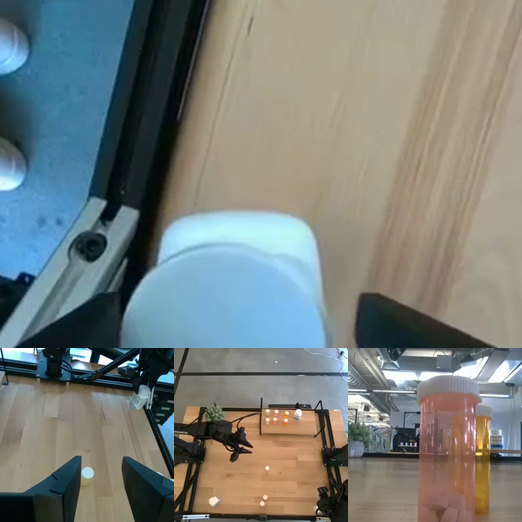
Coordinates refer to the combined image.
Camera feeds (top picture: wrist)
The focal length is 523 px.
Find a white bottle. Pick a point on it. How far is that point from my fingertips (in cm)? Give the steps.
Where the fingertips would meet: at (249, 321), depth ≈ 10.9 cm
White bottle: at (225, 331), depth ≈ 8.5 cm
Forward = object depth - fingertip depth = 8.5 - 10.9 = -2.4 cm
Right of the fingertips ≈ -0.6 cm
Down from the fingertips ≈ -0.2 cm
Distance = sqrt(forward^2 + right^2 + down^2) = sqrt((-2.4)^2 + (-0.6)^2 + (-0.2)^2) = 2.5 cm
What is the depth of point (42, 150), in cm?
92.7
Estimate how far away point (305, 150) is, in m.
0.162
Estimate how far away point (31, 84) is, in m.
0.921
